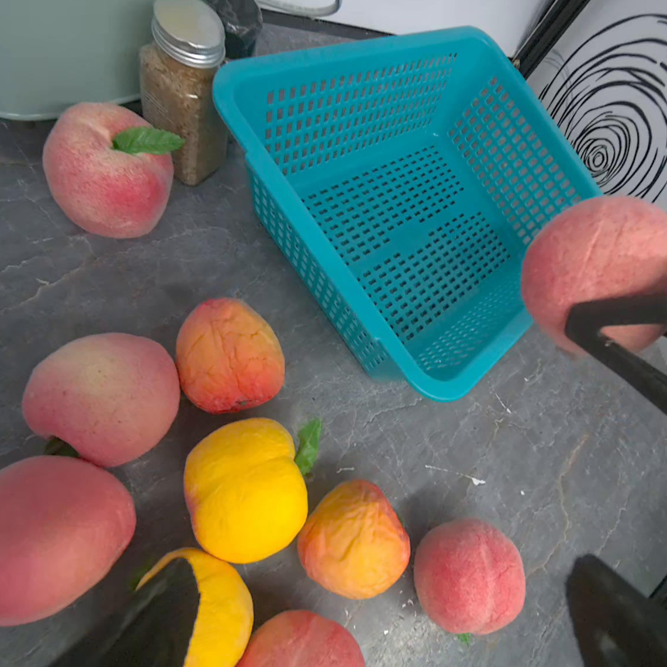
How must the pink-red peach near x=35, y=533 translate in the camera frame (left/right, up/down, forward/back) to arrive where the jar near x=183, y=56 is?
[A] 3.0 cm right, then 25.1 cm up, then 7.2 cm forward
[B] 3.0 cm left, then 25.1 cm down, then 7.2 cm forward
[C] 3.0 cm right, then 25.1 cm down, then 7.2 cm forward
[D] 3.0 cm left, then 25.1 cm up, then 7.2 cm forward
A
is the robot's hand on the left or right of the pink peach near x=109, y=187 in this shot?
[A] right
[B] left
A
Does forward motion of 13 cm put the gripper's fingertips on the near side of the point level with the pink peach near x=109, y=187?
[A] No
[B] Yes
B
